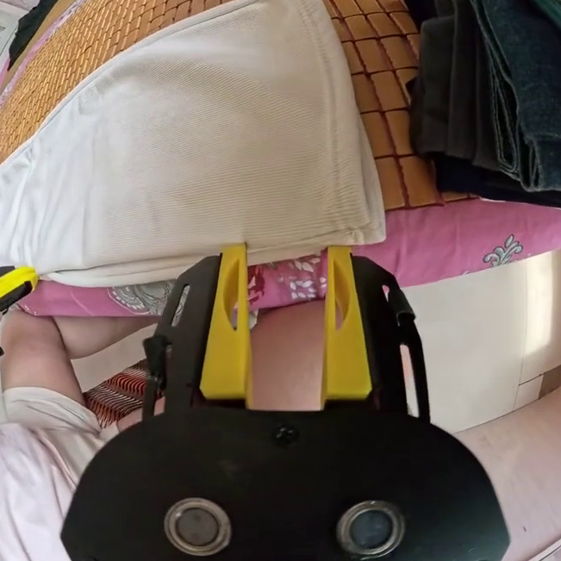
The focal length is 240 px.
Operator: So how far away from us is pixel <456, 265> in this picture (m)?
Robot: roughly 0.201 m
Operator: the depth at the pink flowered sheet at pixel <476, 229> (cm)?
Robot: roughly 17.2 cm
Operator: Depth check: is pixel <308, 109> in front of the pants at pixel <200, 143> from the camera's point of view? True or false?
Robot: true
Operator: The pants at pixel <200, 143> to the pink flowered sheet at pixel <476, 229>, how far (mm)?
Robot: roughly 266 mm
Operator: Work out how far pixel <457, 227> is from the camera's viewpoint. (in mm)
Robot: roughly 175 mm
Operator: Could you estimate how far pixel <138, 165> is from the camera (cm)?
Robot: roughly 20.7 cm
